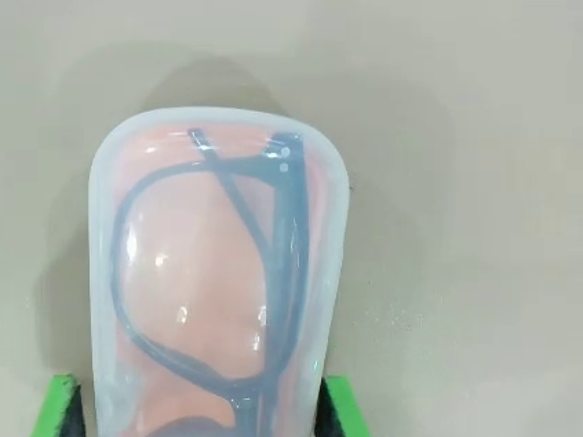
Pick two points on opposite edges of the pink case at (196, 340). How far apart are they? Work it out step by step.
Actual size ~ 6.3 cm
Edge pixels: (93, 340), (327, 340)
Apparent size = 327 - 93 = 234 px
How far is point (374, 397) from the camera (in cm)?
16.1
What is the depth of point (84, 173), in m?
0.132
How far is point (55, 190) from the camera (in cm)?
13.3
